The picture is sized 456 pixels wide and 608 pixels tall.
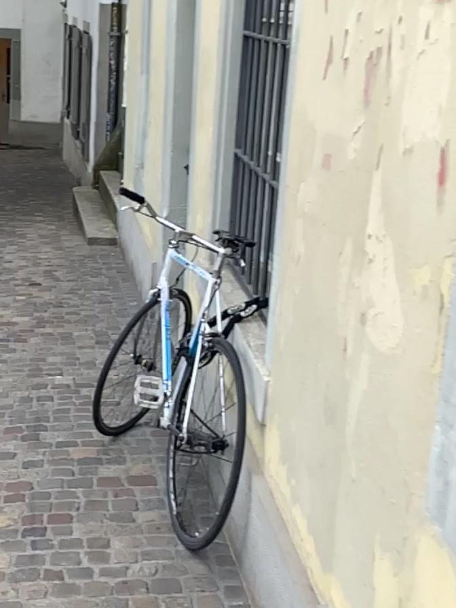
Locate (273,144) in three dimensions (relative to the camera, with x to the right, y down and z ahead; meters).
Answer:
(0.15, -0.55, 3.74)

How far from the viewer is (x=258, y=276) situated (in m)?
3.86

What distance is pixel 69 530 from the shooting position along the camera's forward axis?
350cm

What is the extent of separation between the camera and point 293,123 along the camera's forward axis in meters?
2.75

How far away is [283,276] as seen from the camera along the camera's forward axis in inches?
111

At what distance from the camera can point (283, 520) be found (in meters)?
2.74

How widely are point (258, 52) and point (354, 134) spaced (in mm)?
1818

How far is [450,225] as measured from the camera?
160 centimetres

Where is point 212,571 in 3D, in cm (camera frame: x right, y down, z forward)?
(-5, 82, 330)

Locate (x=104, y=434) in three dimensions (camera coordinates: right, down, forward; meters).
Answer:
(-0.50, 0.53, 4.39)

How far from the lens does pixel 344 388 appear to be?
2227 mm

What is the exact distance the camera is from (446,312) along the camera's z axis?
1.60 metres

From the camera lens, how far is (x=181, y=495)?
3.58 meters
